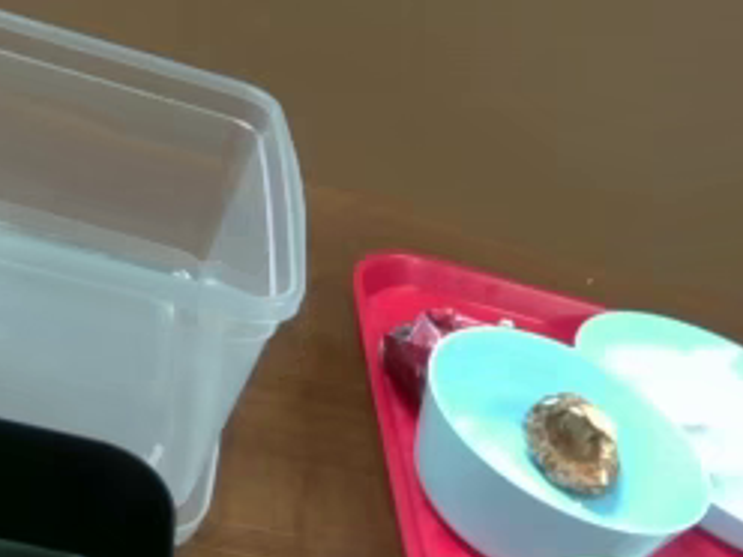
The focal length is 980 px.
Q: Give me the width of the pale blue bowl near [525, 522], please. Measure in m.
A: I'd estimate 0.106 m.
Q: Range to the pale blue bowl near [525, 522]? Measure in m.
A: About 0.349 m from the camera.
